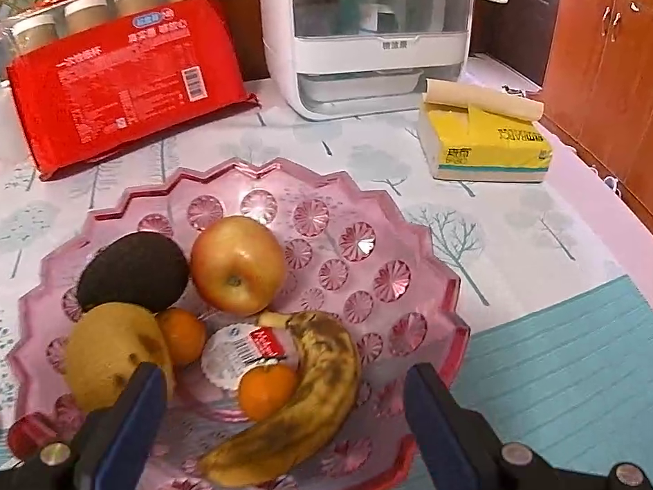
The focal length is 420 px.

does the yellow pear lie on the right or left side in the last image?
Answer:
left
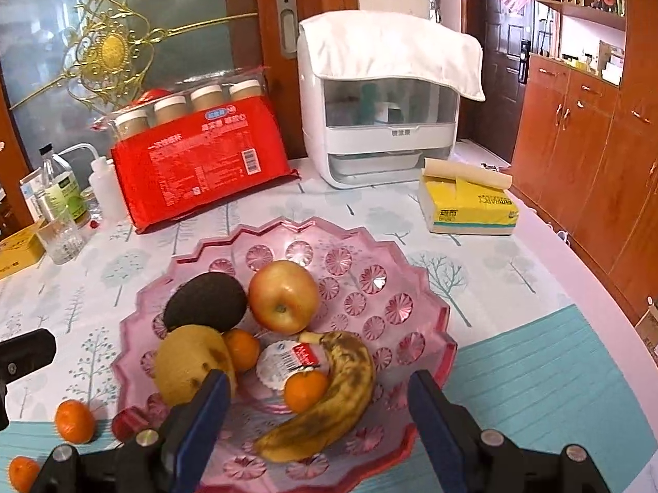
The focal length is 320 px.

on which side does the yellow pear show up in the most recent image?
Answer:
left
